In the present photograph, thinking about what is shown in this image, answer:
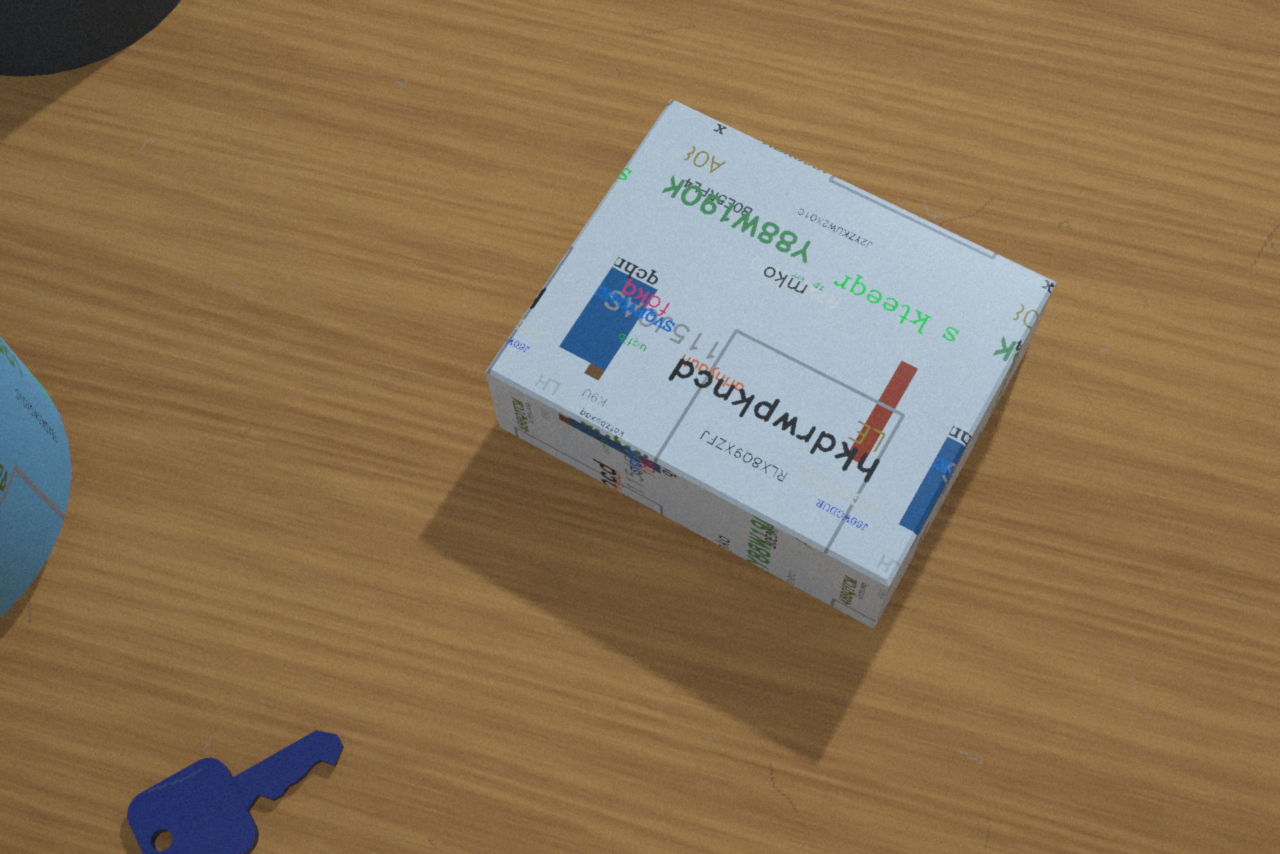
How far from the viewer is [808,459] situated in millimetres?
307

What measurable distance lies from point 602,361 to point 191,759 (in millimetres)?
108

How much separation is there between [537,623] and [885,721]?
6.9cm

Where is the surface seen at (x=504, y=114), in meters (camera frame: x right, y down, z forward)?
(-0.030, -0.069, 0.371)

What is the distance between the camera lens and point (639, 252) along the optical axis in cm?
32.5

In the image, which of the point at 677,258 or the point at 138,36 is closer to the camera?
the point at 677,258

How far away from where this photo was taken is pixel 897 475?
0.305m

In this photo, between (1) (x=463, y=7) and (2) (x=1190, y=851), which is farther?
(1) (x=463, y=7)

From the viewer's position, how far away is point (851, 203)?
0.328 m

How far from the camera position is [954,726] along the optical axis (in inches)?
12.38

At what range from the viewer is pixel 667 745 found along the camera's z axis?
0.314m

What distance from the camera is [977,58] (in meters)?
0.374

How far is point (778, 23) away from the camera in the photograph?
379mm

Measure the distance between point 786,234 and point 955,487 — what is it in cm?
6.1

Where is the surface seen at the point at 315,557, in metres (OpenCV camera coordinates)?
(-0.064, 0.026, 0.331)

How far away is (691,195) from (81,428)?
0.134m

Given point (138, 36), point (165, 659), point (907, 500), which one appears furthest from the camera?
point (138, 36)
